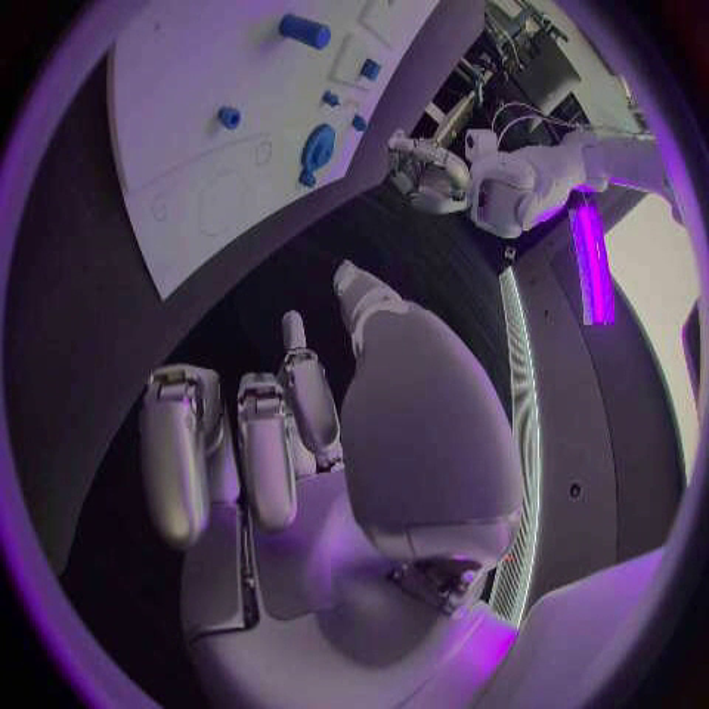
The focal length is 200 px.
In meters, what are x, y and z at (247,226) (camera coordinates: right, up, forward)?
(-0.135, 0.136, 0.226)

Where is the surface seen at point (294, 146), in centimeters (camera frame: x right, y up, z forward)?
(-6.8, 20.9, 19.5)

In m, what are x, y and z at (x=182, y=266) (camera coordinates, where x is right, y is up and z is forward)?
(-0.178, 0.075, 0.163)

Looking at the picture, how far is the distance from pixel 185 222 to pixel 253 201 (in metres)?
0.095

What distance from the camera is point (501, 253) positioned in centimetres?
211.3

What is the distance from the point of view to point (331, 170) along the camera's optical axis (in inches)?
12.43

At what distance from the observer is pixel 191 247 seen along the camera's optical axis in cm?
16.0

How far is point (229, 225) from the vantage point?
0.194 m

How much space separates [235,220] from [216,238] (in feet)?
0.098

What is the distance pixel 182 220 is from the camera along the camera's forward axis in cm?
12.9

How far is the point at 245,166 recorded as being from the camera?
0.155 metres

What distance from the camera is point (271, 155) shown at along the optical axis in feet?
0.573

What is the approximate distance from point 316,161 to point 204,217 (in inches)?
6.59

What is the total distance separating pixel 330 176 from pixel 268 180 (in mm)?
176

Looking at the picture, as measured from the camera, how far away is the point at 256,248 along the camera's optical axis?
0.968 ft

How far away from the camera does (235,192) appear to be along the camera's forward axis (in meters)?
0.169
